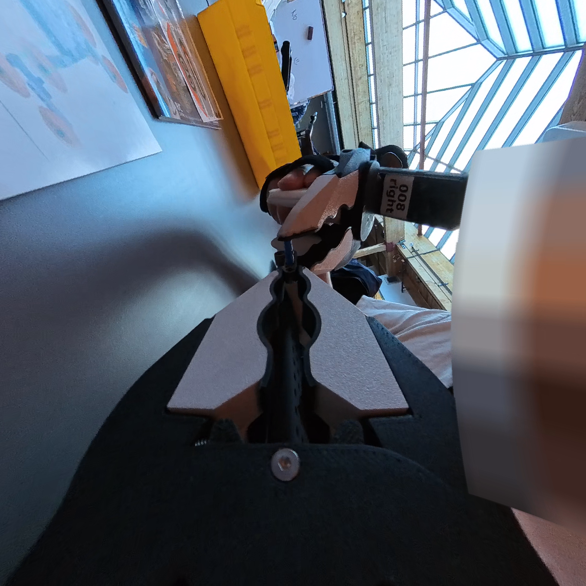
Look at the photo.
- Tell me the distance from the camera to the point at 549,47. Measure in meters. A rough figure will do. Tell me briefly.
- About 4.0 meters from the camera.
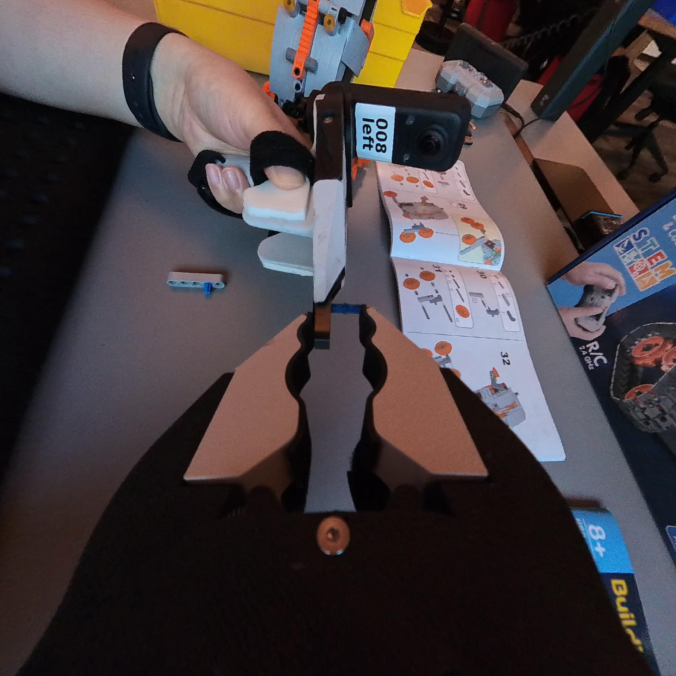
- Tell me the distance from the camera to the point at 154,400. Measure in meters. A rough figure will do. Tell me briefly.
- About 0.2 meters from the camera.
